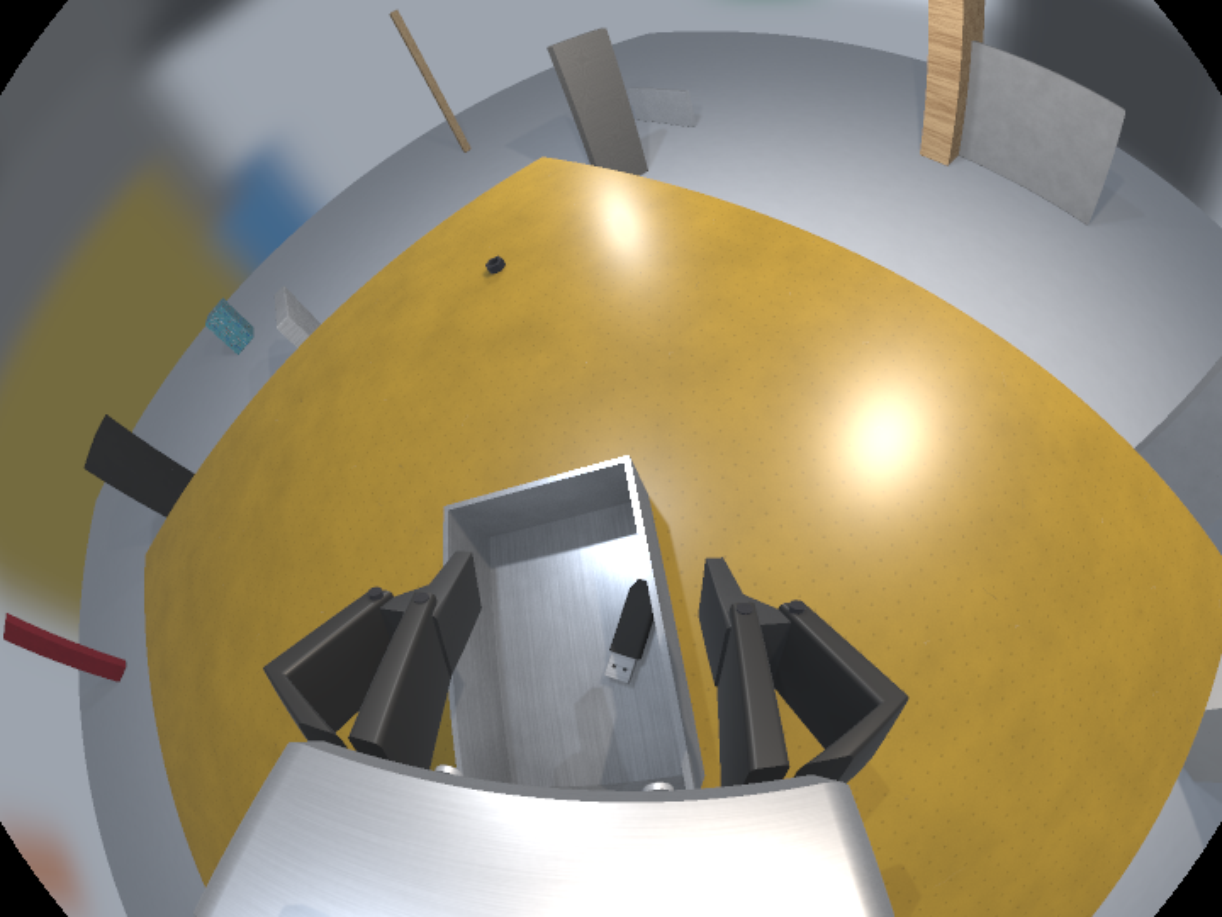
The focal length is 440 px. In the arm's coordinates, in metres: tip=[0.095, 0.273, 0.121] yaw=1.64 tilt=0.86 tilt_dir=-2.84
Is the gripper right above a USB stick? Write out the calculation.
USB stick: at (630, 632)
Spot straight below the gripper: (631, 615)
Error right in the picture ≈ -0.001 m
Error up in the picture ≈ -0.008 m
Picture right, in the arm's axes = (cos(yaw), sin(yaw)) = (cos(1.64), sin(1.64)) = (-0.069, 0.998)
Picture up, in the arm's axes = (-sin(yaw), cos(yaw)) = (-0.998, -0.069)
Move = error right · picture right + error up · picture up = -0.001 · (-0.069, 0.998) + (-0.008) · (-0.998, -0.069) = (0.008, 0.000) m
Target = tip + move = (0.095, 0.273) + (0.008, 0.000) = (0.103, 0.273) m
Distance to move = √(0.008² + 0.000²) = 0.008 m
Lined up (within 0.02 m)? 0.008 < 0.02, so yes
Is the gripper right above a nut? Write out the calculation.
Nut: at (494, 265)
Spot straight below the gripper: (631, 615)
Error right in the picture ≈ -0.128 m
Error up in the picture ≈ 0.302 m
Picture right, in the arm's axes = (cos(yaw), sin(yaw)) = (cos(1.64), sin(1.64)) = (-0.069, 0.998)
Picture up, in the arm's axes = (-sin(yaw), cos(yaw)) = (-0.998, -0.069)
Move = error right · picture right + error up · picture up = -0.128 · (-0.069, 0.998) + 0.302 · (-0.998, -0.069) = (-0.293, -0.149) m
Target = tip + move = (0.095, 0.273) + (-0.293, -0.149) = (-0.198, 0.124) m
Distance to move = √((-0.293)² + (-0.149)²) = 0.329 m
Lined up (within 0.02 m)? 0.329 ≥ 0.02, so no
